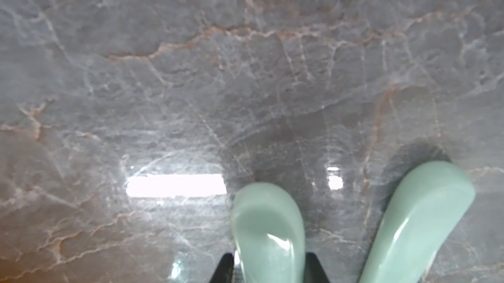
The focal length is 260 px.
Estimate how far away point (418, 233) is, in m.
0.090
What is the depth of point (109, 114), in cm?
8.0
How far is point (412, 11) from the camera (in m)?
0.069
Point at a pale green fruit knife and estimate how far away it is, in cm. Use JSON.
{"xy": [434, 193], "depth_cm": 8.4}
